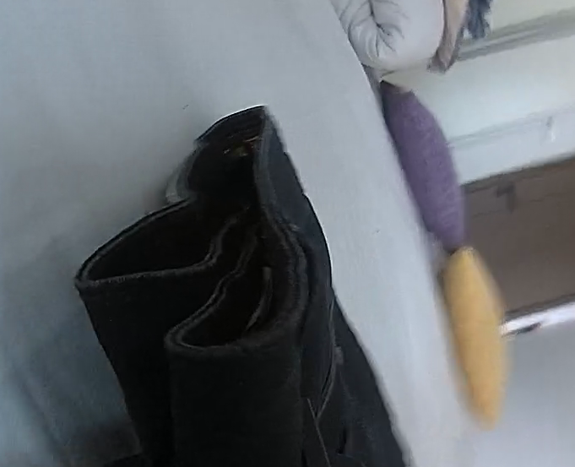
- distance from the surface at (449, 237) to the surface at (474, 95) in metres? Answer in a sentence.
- The surface at (474, 95) lies at a distance from the surface at (449, 237) of about 1.82 meters.
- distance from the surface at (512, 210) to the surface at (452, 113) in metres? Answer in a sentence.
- The surface at (452, 113) lies at a distance from the surface at (512, 210) of about 0.72 meters.
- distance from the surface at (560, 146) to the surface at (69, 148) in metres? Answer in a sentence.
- The surface at (69, 148) lies at a distance from the surface at (560, 146) of about 3.12 meters.
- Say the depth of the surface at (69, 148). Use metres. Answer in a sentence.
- Seen from the camera, the surface at (69, 148) lies at a depth of 0.16 meters.
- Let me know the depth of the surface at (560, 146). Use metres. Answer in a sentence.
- The estimated depth of the surface at (560, 146) from the camera is 2.73 meters.
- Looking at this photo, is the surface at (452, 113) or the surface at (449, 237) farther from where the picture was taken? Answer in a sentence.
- Of the surface at (452, 113) and the surface at (449, 237), the one with the larger depth is the surface at (452, 113).
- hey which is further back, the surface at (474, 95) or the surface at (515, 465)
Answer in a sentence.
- Between the surface at (474, 95) and the surface at (515, 465), the more distant from the lens is the surface at (474, 95).
